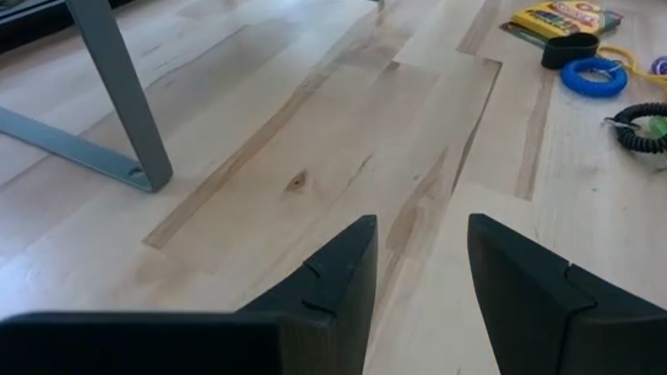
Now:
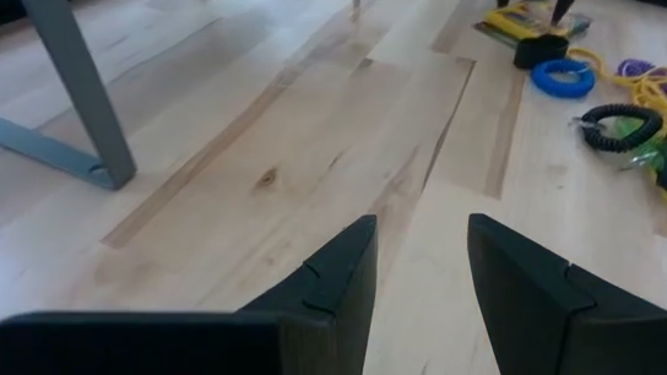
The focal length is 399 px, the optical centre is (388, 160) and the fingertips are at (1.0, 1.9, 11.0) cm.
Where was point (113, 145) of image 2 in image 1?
[151, 148]
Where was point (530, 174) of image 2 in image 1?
[562, 176]
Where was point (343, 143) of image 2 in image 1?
[371, 146]
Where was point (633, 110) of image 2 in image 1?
out of view
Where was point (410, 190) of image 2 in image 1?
[439, 193]
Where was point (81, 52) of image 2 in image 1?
[123, 57]
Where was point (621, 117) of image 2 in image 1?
[656, 116]
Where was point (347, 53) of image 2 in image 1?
[373, 56]
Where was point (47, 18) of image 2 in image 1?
[91, 27]
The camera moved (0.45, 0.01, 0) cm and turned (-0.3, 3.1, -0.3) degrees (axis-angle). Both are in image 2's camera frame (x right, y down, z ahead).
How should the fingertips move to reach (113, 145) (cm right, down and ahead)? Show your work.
Same point in image 1: (151, 148)
Lens distortion: small
With the camera's turn undone = (151, 148) rotated by (0.3, -3.1, 0.3) degrees = (121, 144)
Disparity in x = 121 - 113 = 8 px, too small to triangulate
Estimated depth: about 19.2 cm
Right of the camera: about -13.4 cm
Down from the camera: about -0.7 cm
From the fingertips = (right, down, depth) - fingertips = (-13.4, -0.7, 19.2) - (1.0, 1.9, 11.0) = (-14.4, -2.6, 8.2) cm
Between the fingers? no
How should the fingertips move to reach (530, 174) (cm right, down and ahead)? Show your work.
Same point in image 1: (562, 176)
Lens distortion: small
With the camera's turn undone = (562, 176) rotated by (0.3, -3.1, 0.3) degrees = (537, 174)
Disparity in x = 537 - 530 = 7 px, too small to triangulate
Estimated depth: about 24.7 cm
Right of the camera = (x - centre x) * depth / focal length = (530 - 388) * 24.7 / 399 = 8.8 cm
Down from the camera = (y - centre y) * depth / focal length = (174 - 160) * 24.7 / 399 = 0.9 cm
From the fingertips = (right, down, depth) - fingertips = (8.8, 0.9, 24.7) - (1.0, 1.9, 11.0) = (7.8, -1.0, 13.7) cm
Between the fingers? no
